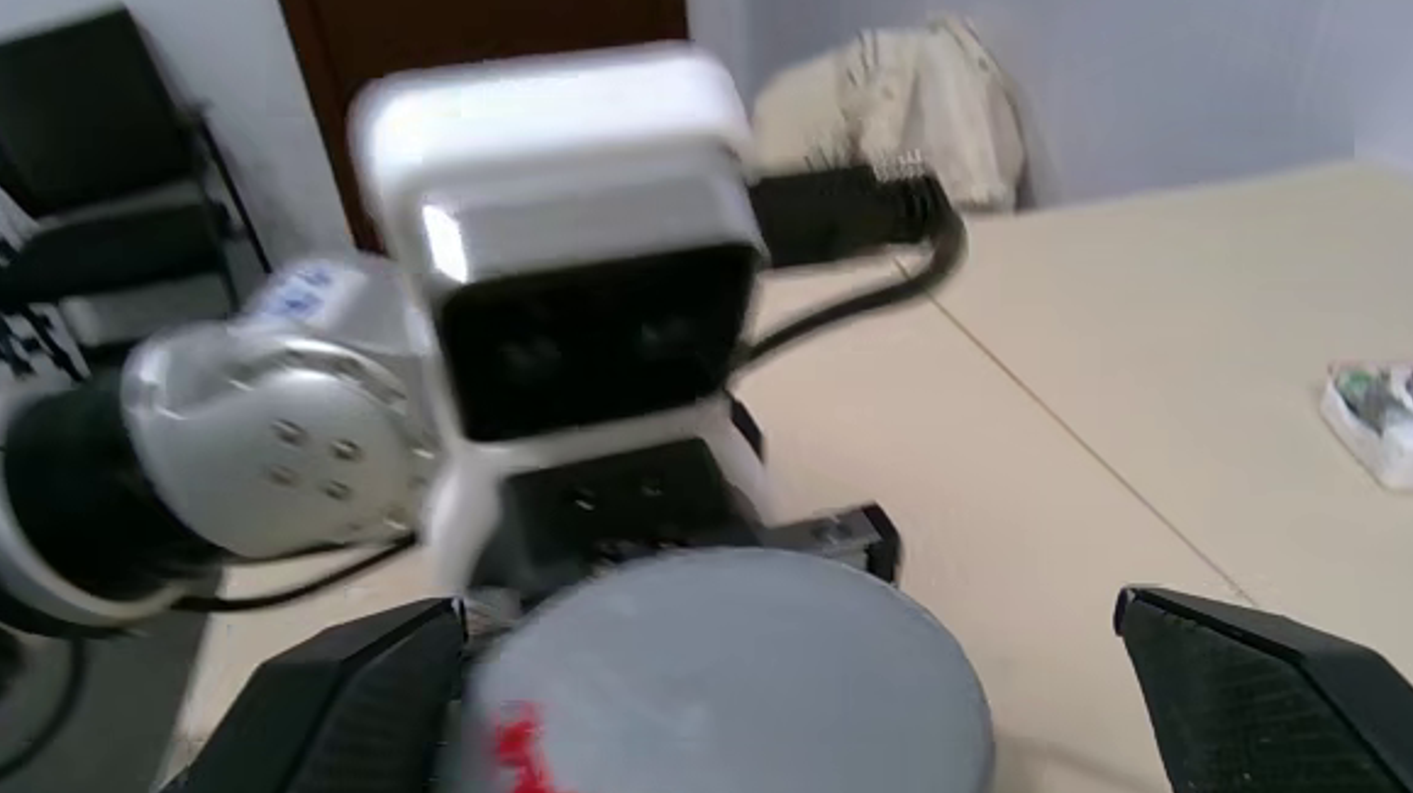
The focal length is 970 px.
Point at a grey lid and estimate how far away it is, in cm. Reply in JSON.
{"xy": [765, 723], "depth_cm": 8.3}
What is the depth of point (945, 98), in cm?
115.9
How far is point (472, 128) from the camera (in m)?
0.11
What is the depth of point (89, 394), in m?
0.21
